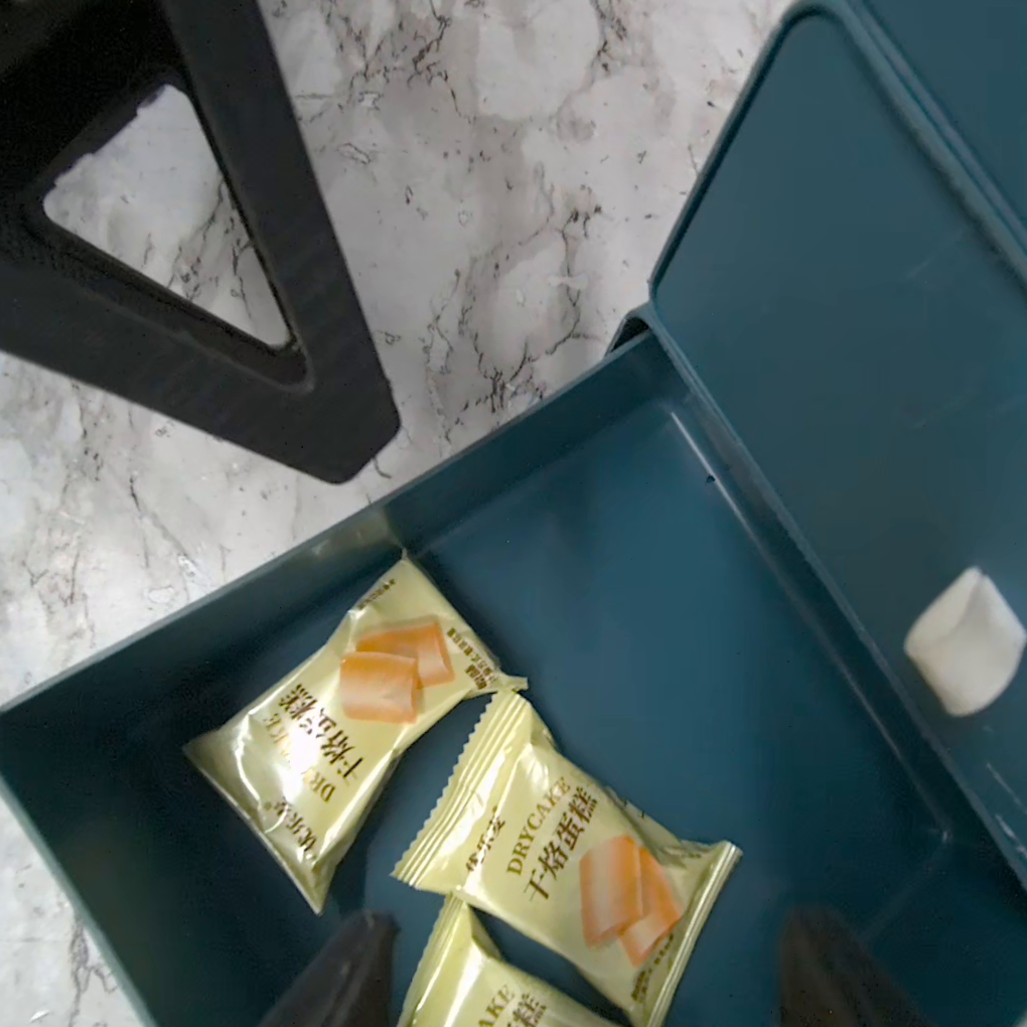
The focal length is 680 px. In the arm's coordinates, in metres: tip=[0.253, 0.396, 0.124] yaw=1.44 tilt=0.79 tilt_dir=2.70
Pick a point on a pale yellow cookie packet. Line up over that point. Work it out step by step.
Pale yellow cookie packet: pixel (309, 748)
Where the gripper would land: (470, 876)
Gap right in the picture ≈ -0.044 m
Gap up in the picture ≈ 0.030 m
Picture right, in the arm's axes = (cos(yaw), sin(yaw)) = (cos(1.44), sin(1.44)) = (0.130, 0.991)
Picture up, in the arm's axes = (-sin(yaw), cos(yaw)) = (-0.991, 0.130)
Move = gap right · picture right + gap up · picture up = -0.044 · (0.130, 0.991) + 0.030 · (-0.991, 0.130) = (-0.035, -0.040) m
New position = tip + move = (0.253, 0.396) + (-0.035, -0.040) = (0.218, 0.356) m
Distance to move = √((-0.035)² + (-0.040)²) = 0.053 m
Lined up to begin with (within 0.02 m)? 0.053 ≥ 0.02, so no
